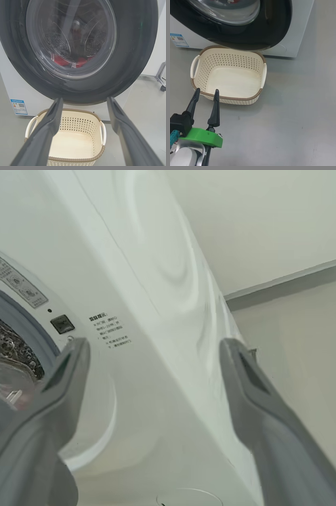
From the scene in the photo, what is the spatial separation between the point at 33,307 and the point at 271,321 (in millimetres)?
741

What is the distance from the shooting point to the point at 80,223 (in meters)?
0.290

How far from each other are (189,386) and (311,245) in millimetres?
648

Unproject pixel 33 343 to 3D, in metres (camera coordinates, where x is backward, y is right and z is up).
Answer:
(-0.392, -0.161, -0.006)

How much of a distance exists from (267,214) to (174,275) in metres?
0.465

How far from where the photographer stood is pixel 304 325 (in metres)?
0.890

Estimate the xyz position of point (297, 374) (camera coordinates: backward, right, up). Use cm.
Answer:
(-77.5, 29.0, -8.2)

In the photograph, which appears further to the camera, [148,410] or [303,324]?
[303,324]

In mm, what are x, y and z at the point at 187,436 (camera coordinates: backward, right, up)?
(-446, 26, -131)

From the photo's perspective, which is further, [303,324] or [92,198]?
[303,324]

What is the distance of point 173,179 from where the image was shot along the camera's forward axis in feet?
2.633

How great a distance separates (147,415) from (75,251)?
22.4cm

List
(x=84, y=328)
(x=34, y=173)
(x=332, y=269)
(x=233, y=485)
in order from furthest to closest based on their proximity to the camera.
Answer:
(x=332, y=269), (x=233, y=485), (x=84, y=328), (x=34, y=173)

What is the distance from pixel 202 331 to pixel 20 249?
0.309 metres

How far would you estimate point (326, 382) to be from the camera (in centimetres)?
72.4

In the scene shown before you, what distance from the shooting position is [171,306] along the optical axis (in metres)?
0.439

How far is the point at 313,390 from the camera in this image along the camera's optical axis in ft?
2.371

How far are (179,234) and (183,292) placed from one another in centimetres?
14.0

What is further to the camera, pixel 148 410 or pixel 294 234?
pixel 294 234

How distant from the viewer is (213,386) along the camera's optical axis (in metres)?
0.496

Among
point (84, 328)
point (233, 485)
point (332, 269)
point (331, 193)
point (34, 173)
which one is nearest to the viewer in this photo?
point (34, 173)

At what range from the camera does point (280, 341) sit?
2.892 ft

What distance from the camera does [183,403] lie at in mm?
409
